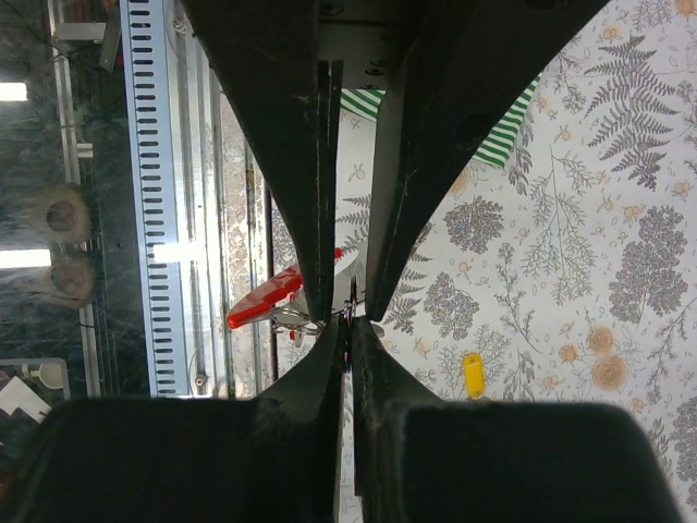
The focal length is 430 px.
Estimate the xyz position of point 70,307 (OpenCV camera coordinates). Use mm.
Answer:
(-288, 42, 431)

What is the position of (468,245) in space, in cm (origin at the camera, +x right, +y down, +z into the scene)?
(12.2, -2.2, 44.5)

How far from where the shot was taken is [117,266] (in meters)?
0.428

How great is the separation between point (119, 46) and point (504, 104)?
0.443m

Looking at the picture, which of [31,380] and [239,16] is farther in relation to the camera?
[31,380]

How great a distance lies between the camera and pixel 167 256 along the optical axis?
0.430 metres

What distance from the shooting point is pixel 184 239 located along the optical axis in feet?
1.406

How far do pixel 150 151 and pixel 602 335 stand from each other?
513 mm

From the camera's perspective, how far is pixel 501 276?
1.481 ft

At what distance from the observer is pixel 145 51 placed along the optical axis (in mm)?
403

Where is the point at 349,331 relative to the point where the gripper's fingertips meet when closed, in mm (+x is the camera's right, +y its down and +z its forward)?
(0, 0, -25)

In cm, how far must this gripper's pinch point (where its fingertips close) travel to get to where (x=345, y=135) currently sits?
31.1

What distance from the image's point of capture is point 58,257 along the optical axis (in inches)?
16.67

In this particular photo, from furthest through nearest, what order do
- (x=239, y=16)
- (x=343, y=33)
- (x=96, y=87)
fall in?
1. (x=96, y=87)
2. (x=343, y=33)
3. (x=239, y=16)

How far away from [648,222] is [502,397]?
0.245 meters

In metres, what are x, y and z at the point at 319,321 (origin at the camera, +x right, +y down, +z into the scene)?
(-0.011, 0.019, 0.143)

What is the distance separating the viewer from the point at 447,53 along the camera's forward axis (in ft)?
0.240

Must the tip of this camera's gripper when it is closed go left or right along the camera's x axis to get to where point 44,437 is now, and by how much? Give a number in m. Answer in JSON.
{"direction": "left", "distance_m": 0.023}

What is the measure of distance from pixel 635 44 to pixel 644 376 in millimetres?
355

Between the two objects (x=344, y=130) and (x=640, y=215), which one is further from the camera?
(x=640, y=215)

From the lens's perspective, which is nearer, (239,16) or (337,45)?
(239,16)

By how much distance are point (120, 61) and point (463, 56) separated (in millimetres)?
440

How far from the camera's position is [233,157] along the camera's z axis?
421 mm

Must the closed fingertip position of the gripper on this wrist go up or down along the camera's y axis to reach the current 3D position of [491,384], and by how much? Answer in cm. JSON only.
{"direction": "down", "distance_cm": 11.1}

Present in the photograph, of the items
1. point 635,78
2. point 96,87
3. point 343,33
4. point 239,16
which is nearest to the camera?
point 239,16

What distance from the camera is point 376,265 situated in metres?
0.128

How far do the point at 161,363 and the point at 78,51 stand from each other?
0.314 metres
